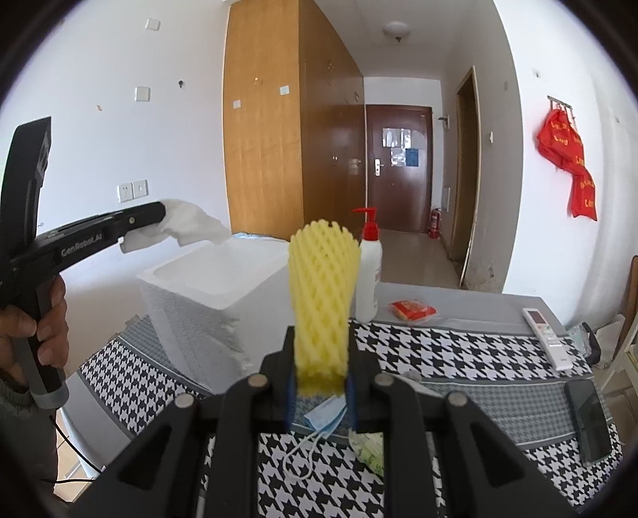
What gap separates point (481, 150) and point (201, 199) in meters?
2.124

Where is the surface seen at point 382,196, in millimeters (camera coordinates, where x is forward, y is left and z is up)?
(3680, -1000, 1186)

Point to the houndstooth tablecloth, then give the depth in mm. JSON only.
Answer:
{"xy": [459, 347], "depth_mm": 347}

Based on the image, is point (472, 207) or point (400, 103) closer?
point (472, 207)

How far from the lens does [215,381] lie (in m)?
0.259

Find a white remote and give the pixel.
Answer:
(546, 335)

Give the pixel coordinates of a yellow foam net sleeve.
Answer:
[321,287]

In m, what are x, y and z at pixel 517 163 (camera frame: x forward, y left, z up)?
(0.916, -1.091, 0.597)

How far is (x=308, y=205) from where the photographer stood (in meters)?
1.559

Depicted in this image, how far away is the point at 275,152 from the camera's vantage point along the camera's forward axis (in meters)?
1.393

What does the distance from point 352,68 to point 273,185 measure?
2256 millimetres

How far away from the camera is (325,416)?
241 millimetres

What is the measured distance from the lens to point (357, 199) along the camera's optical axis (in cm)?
313.1

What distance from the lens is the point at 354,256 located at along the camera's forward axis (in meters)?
0.149

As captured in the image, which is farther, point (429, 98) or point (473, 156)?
point (429, 98)

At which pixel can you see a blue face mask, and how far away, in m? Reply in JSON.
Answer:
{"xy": [325, 414], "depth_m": 0.243}

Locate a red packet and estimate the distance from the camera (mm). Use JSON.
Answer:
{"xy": [413, 310], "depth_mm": 420}

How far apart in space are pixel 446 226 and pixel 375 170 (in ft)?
4.617

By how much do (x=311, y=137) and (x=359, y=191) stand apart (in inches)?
73.55

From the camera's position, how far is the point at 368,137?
3.364 m

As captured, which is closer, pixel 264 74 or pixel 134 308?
pixel 134 308

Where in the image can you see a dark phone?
(590, 418)

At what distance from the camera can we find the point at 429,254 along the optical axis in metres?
2.845
